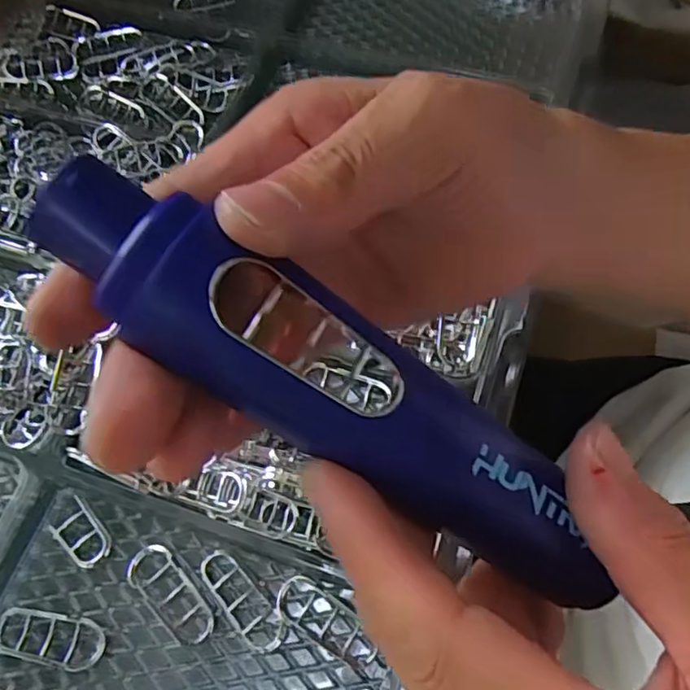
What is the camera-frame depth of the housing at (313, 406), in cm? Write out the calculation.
Edges: (37, 192), (612, 586)
Real span parallel to the image plane ~ 16.9 cm
Span in pixels = sqrt((612 - 37)**2 + (586 - 192)**2) = 697 px
Focal length ~ 630 px
Depth = focal length * real span / span in pixels = 630 * 16.9 / 697 = 15.3 cm
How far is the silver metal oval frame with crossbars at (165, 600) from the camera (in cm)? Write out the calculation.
Edges: (137, 552), (210, 635)
Real span parallel to the image plane ~ 5.4 cm
Span in pixels = sqrt((210 - 137)**2 + (635 - 552)**2) = 111 px
Depth = focal length * real span / span in pixels = 630 * 5.4 / 111 = 30.6 cm
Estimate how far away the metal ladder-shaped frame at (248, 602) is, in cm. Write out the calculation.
Edges: (207, 555), (277, 649)
Real span parallel to the image plane ~ 5.6 cm
Span in pixels = sqrt((277 - 207)**2 + (649 - 555)**2) = 117 px
Depth = focal length * real span / span in pixels = 630 * 5.6 / 117 = 30.2 cm
